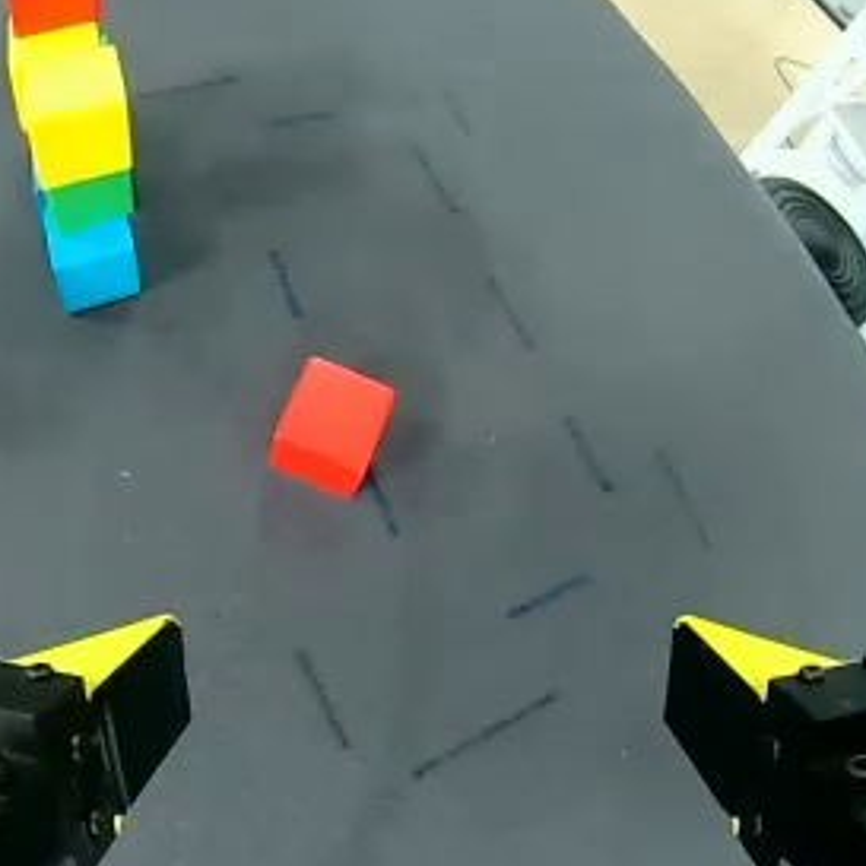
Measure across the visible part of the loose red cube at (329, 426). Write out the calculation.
Actual size ≈ 3.2 cm
Endpoints: (283, 407), (380, 448)
Size in pixels = √((380 - 283)² + (448 - 407)²) = 105 px
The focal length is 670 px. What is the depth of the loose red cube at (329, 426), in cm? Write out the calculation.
Depth = focal length × actual size / size in pixels = 670 × 3.2 / 105 = 20.4 cm
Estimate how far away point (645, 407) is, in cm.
27.5
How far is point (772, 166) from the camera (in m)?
1.410
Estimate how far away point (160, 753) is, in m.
0.088
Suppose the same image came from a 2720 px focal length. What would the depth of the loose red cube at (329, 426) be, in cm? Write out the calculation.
Depth = focal length × actual size / size in pixels = 2720 × 3.2 / 105 = 82.9 cm
